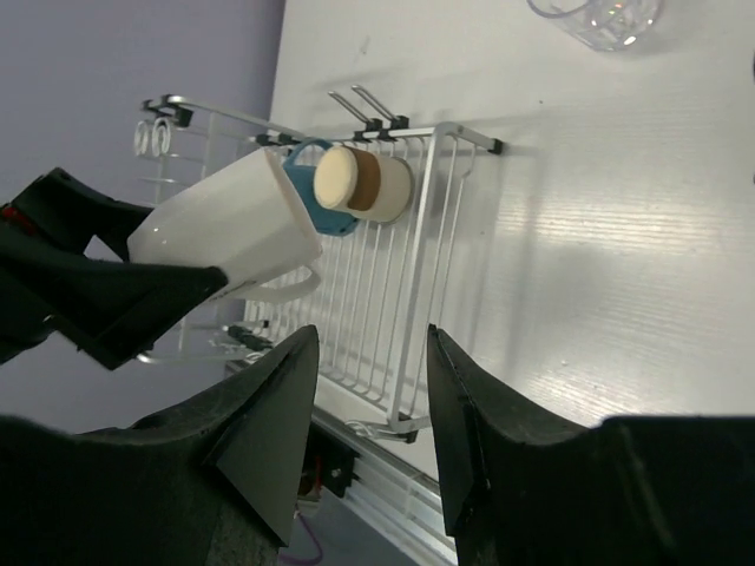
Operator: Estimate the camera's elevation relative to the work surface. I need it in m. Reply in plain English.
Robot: The camera is at 0.413 m.
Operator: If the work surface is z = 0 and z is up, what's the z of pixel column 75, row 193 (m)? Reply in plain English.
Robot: It's 0.350 m up.
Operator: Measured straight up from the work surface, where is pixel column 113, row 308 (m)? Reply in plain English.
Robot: It's 0.340 m up.
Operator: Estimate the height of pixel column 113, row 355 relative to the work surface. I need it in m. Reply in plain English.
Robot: Its height is 0.337 m.
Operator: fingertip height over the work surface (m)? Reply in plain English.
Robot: I'd estimate 0.312 m.
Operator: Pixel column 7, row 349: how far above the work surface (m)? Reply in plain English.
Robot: Its height is 0.382 m.
